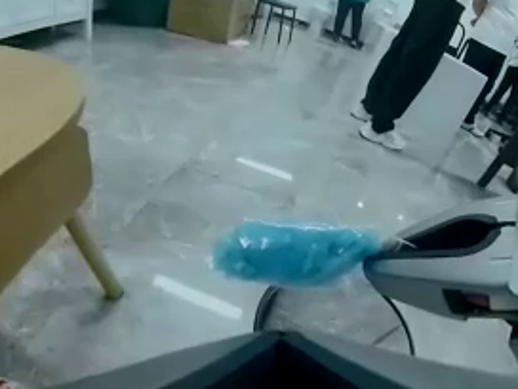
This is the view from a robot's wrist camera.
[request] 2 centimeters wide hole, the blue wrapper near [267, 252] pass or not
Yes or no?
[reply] no
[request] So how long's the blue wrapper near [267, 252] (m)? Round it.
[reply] My estimate is 0.10 meters.
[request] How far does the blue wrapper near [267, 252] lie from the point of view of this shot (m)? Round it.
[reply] About 0.18 meters from the camera.
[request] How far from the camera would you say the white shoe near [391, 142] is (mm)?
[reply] 1545 millimeters.
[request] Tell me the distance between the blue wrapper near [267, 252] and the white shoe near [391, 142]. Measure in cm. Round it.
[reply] The distance is about 153 centimeters.
